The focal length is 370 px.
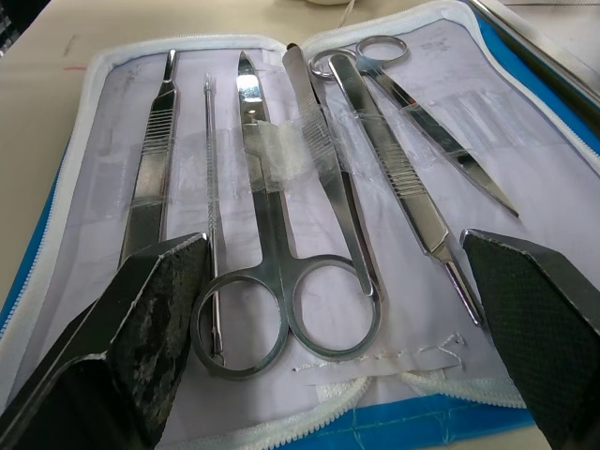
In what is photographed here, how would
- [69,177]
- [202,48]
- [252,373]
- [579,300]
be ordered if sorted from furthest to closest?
[202,48] → [69,177] → [252,373] → [579,300]

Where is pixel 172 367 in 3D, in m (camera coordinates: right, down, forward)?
(-0.025, 0.029, 0.073)

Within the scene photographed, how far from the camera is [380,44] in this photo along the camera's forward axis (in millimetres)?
180

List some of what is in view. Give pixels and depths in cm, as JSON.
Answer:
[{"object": "instruments", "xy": [280, 234], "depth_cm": 10.8}]

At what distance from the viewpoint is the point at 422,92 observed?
0.155m

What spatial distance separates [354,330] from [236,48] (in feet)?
0.489

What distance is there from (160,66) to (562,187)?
17.2cm

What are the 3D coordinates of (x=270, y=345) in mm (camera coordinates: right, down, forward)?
(-7, 30, 90)

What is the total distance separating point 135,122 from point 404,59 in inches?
4.84

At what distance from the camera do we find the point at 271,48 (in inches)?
7.00

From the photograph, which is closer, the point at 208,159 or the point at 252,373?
the point at 252,373

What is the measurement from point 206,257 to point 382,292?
0.158 feet

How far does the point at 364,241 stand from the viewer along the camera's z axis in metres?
0.106

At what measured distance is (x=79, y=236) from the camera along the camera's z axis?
0.108m

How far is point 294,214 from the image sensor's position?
11.3 centimetres

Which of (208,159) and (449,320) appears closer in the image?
(449,320)

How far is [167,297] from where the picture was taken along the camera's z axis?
0.072 meters

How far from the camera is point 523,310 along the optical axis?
0.073m
